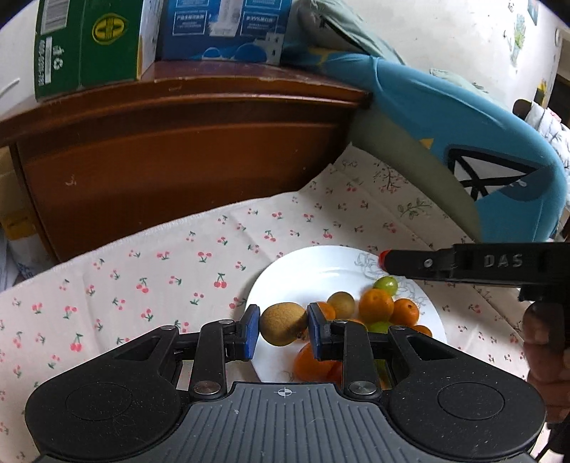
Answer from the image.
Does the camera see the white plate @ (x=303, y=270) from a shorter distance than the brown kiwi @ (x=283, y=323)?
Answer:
No
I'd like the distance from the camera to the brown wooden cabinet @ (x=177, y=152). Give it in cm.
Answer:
Approximately 27.5 cm
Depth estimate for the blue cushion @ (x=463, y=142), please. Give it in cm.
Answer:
Approximately 23.8 cm
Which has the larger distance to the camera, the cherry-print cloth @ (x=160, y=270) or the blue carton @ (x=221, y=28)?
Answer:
The blue carton
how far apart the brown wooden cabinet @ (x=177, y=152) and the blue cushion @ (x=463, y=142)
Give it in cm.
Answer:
Approximately 33.0 cm
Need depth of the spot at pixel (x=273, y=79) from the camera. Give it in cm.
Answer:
Approximately 25.4 cm
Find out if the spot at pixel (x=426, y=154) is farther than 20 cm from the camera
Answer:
Yes
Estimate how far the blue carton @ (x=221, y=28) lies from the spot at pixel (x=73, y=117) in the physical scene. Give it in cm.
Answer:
Approximately 34.5 cm
